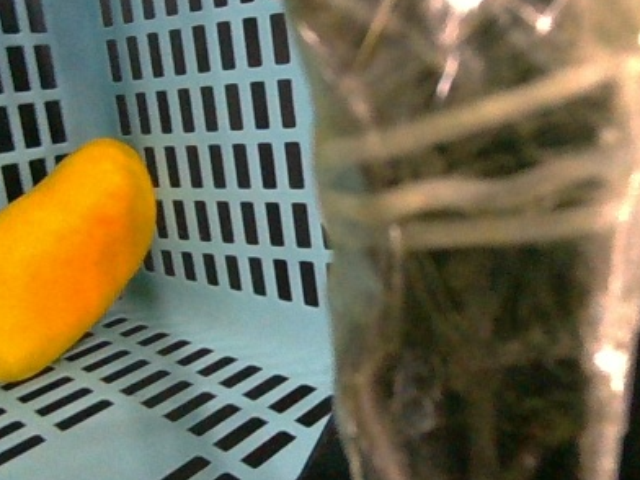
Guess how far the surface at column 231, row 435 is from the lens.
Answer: 249mm
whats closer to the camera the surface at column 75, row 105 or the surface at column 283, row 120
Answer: the surface at column 283, row 120
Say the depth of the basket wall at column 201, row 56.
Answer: 292mm
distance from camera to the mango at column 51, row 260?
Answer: 287mm
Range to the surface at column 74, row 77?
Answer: 328mm
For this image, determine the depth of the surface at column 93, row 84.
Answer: 328mm
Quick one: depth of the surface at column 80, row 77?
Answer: 328mm
